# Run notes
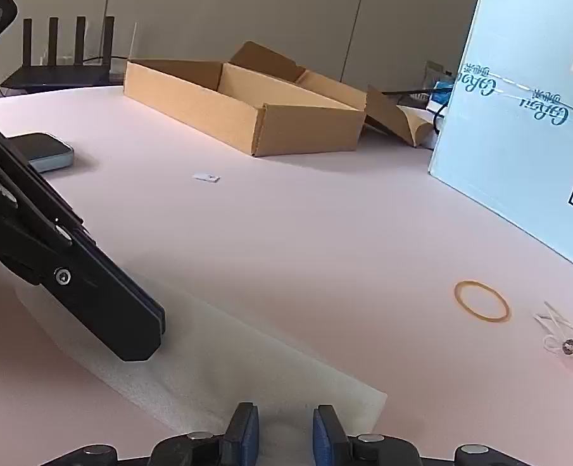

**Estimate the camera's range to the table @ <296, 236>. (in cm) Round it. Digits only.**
31

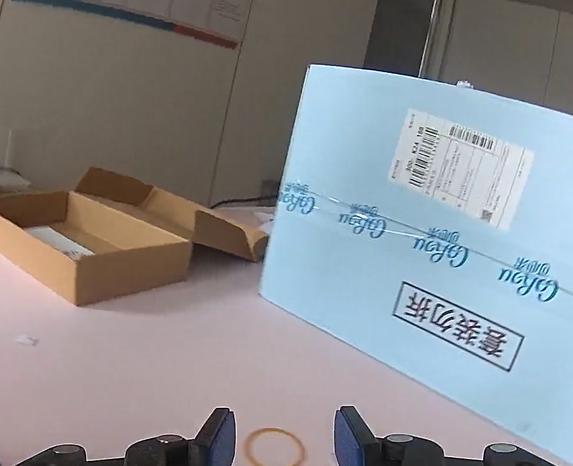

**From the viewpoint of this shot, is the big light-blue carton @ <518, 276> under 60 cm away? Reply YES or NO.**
YES

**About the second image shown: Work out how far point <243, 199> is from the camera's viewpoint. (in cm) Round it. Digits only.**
260

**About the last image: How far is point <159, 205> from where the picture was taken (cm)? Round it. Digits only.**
79

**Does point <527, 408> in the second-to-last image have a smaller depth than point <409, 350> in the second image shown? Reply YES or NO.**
YES

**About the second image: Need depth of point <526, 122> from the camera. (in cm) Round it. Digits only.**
36

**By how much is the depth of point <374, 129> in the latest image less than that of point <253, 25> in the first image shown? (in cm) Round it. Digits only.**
137

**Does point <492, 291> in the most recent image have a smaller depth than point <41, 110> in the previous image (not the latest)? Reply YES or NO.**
YES

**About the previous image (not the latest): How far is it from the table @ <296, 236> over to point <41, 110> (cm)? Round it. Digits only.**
37

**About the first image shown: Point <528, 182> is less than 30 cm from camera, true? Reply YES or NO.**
NO

